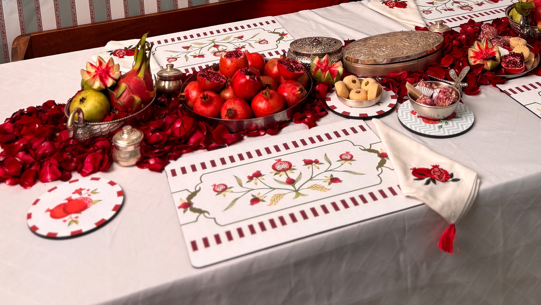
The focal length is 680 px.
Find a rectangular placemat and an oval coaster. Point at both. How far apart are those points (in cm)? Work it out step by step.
Rectangular placemat: at (282, 189), depth ≈ 132.0 cm
Oval coaster: at (75, 207), depth ≈ 128.4 cm
Difference in the image plane ≈ 39.6 cm
Depth difference = 132.0 - 128.4 = 3.6 cm
Straight-line distance = sqrt(difference in the image plane^2 + depth difference^2) = sqrt(39.6^2 + 3.6^2) = 39.8 cm
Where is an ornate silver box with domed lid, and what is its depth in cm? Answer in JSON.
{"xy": [392, 52], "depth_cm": 164.2}
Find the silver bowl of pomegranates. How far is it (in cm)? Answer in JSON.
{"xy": [246, 91], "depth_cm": 147.7}
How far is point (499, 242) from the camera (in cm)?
139.2
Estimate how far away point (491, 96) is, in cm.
160.0
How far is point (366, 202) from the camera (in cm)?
128.5
